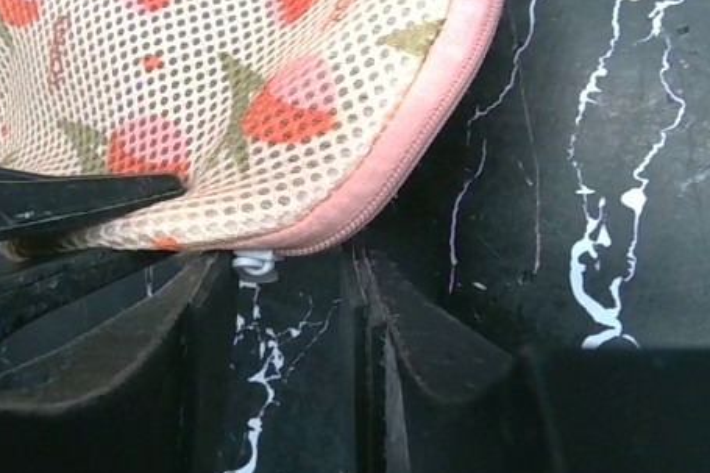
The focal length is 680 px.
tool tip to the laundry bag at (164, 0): 8 cm
